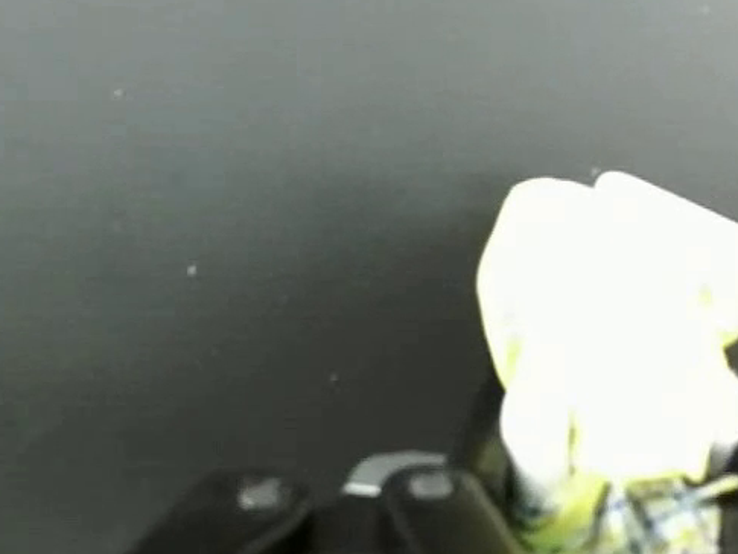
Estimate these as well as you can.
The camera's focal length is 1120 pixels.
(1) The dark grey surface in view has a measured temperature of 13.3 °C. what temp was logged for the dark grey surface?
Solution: The dark grey surface was logged at 13.3 °C.
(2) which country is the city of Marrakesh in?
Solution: Morocco
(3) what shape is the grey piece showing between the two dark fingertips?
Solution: It has a curved, arc-like top edge.
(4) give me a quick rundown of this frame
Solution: Two dark gripper fingertips poke in at the bottom, over a plain dark grey surface with a few pale specks. On the right is a bulky, badly overexposed white object with yellowish edges, and there's some patterned material below it.
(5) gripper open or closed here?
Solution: At least partly open
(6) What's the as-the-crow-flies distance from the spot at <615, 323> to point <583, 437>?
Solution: around 0.017 meters
